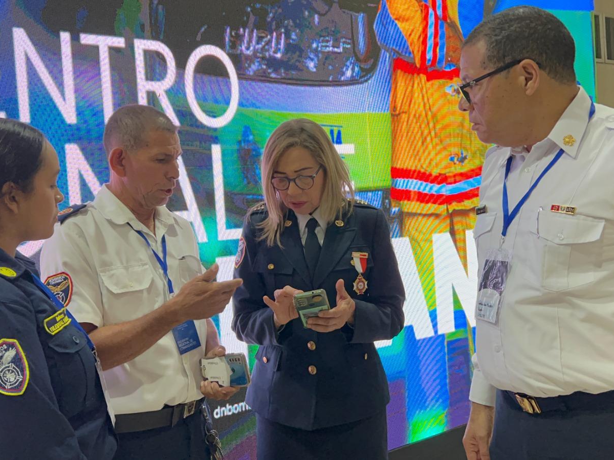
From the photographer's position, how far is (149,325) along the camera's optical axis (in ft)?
5.59

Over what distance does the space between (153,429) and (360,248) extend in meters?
0.96

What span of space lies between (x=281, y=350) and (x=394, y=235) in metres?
1.80

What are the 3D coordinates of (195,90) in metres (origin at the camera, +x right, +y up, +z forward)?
(-0.56, 0.71, 2.95)

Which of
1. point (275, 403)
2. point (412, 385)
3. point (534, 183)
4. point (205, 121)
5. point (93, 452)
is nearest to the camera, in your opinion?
point (93, 452)

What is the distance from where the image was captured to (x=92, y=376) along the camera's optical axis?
4.61 ft

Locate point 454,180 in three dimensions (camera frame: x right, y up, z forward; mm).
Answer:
(1024, 347, 4164)

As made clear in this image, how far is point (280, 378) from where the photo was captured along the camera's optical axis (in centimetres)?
214

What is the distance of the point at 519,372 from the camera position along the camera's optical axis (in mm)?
1606

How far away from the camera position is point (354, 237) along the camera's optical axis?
222cm

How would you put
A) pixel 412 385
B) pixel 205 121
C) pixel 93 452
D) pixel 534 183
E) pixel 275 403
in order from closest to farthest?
pixel 93 452 → pixel 534 183 → pixel 275 403 → pixel 205 121 → pixel 412 385

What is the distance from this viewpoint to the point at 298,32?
11.1 feet

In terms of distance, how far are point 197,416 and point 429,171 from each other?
8.56ft

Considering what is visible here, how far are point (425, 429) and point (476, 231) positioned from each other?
2.45 metres

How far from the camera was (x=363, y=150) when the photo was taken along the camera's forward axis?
3675 millimetres

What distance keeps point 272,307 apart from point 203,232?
1.07 meters

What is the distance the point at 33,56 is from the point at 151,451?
1.70 m

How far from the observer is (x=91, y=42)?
261 cm

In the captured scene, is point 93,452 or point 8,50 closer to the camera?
point 93,452

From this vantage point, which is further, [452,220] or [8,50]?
[452,220]

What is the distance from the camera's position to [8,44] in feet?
7.81

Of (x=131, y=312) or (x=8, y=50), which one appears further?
(x=8, y=50)

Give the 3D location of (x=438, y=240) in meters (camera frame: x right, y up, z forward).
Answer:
(0.88, -0.07, 4.02)
